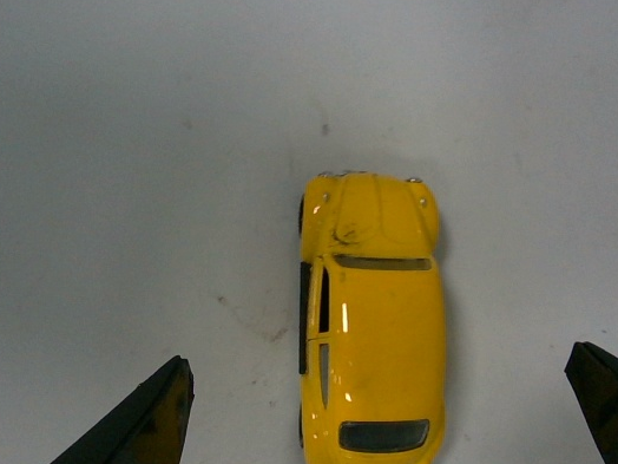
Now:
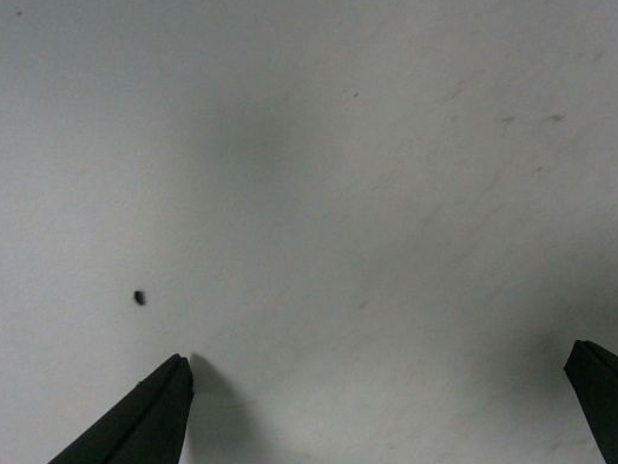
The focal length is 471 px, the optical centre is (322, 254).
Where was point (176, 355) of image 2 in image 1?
on the gripper
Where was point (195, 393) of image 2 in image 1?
moved
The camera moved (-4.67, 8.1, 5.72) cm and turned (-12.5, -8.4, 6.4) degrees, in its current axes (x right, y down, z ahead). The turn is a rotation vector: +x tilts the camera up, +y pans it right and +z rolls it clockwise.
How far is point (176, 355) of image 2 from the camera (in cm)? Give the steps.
Match in image 1: it moves with the camera, so can't triangulate
Estimated depth ≈ 9.8 cm
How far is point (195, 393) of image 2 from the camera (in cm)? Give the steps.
Match in image 1: it moved, so can't triangulate
Estimated depth ≈ 10.1 cm
